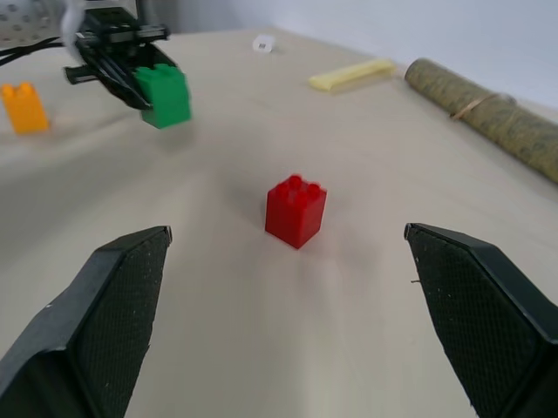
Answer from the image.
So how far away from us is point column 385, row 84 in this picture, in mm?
582
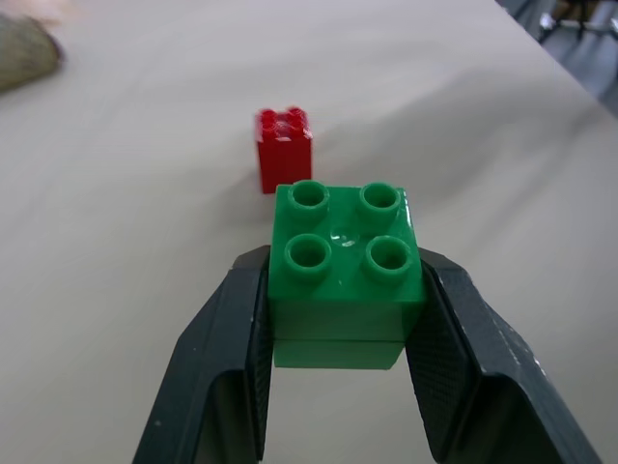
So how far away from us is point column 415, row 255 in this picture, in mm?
82
